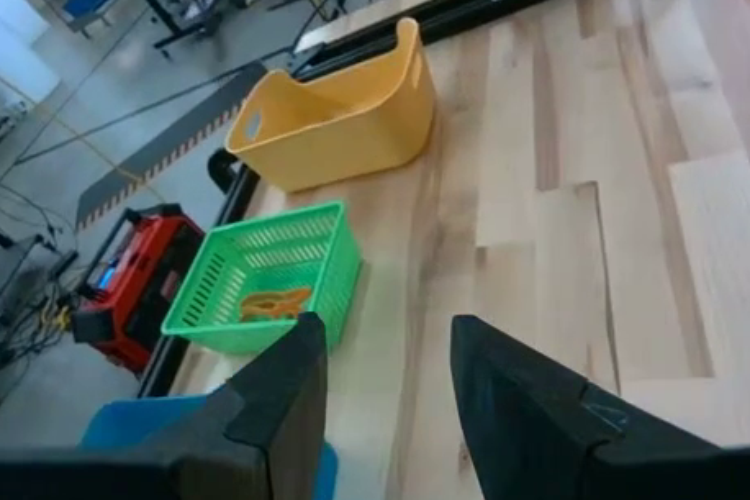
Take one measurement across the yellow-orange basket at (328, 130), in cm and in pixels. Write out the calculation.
Actual span ≈ 19.6 cm
Edge pixels: (239, 156), (431, 80)
Apparent span = √((431 − 239)² + (156 − 80)²) = 206 px
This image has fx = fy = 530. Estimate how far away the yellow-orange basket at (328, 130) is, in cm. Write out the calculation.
Distance from the camera = focal length × actual span ÷ apparent span = 530 × 19.6 ÷ 206 = 50.4 cm
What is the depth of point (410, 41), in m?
0.511
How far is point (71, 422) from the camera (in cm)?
196.3
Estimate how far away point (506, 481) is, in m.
0.078
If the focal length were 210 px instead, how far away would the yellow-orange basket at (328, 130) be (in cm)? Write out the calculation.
Distance from the camera = focal length × actual span ÷ apparent span = 210 × 19.6 ÷ 206 = 20.0 cm
